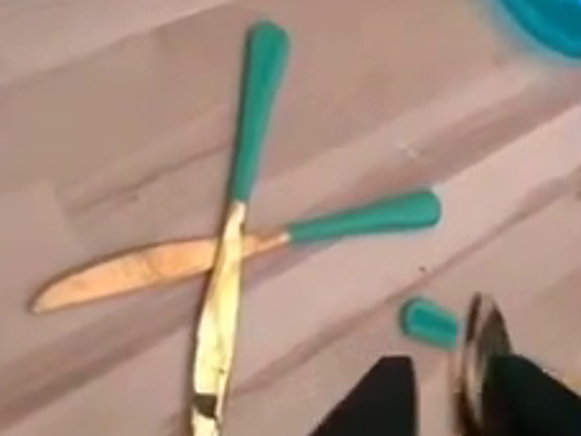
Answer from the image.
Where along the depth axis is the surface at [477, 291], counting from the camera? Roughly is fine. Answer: 50 centimetres
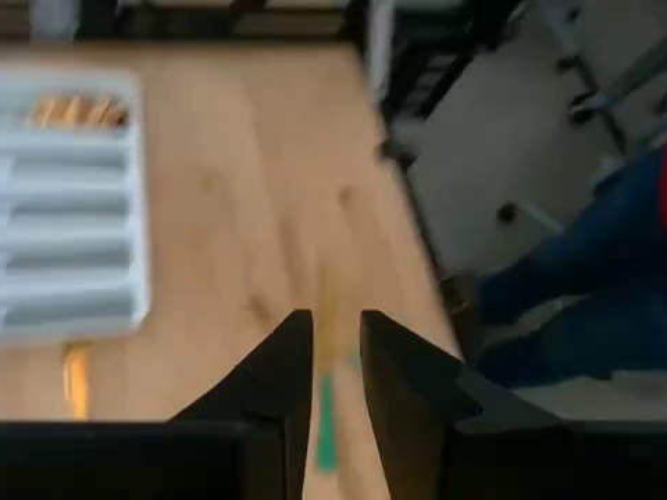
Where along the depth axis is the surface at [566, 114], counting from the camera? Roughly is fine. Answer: 206 centimetres
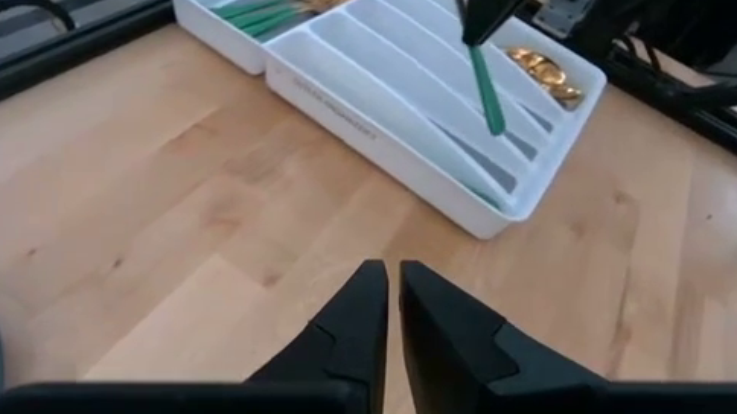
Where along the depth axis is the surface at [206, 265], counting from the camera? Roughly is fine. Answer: 33 centimetres
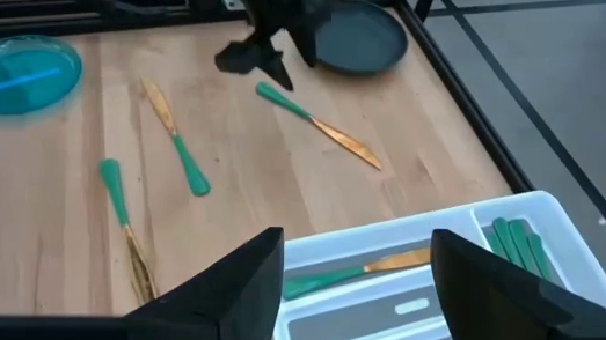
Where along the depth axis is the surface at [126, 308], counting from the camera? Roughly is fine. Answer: 41 centimetres
